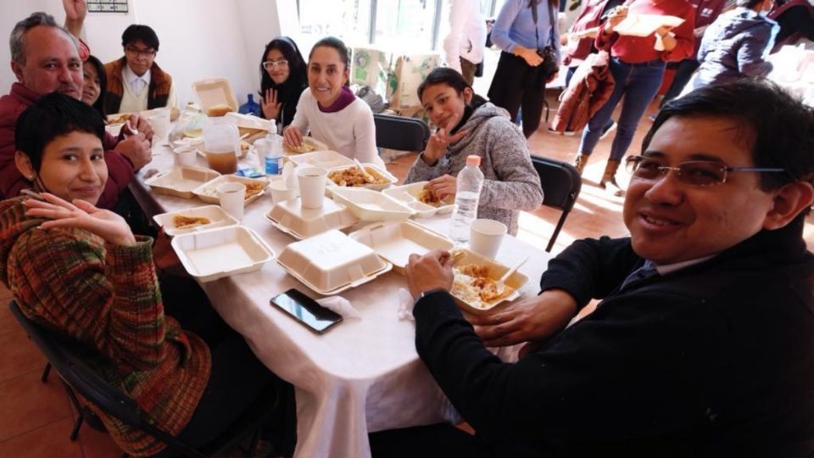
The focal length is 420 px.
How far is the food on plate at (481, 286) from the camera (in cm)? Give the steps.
Edge pixels: (451, 292), (511, 292)
Actual size ≈ 15.8 cm
Apparent size = 511 − 451 = 60 px
Distance from the camera = focal length × actual size / apparent size = 420 × 15.8 / 60 = 110.6 cm
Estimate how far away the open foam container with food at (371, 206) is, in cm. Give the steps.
Edge pixels: (330, 195), (415, 213)
Actual size ≈ 30.7 cm
Apparent size = √((415 − 330)² + (213 − 195)²) = 87 px
Distance from the camera = focal length × actual size / apparent size = 420 × 30.7 / 87 = 148.2 cm
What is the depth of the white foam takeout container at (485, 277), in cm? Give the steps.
Edge pixels: (454, 280), (528, 280)
Actual size ≈ 20.0 cm
Apparent size = 528 − 454 = 74 px
Distance from the camera = focal length × actual size / apparent size = 420 × 20.0 / 74 = 113.5 cm
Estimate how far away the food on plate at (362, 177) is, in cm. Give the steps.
Edge pixels: (329, 178), (385, 176)
Actual size ≈ 23.7 cm
Apparent size = √((385 − 329)² + (178 − 176)²) = 56 px
Distance from the camera = focal length × actual size / apparent size = 420 × 23.7 / 56 = 177.8 cm
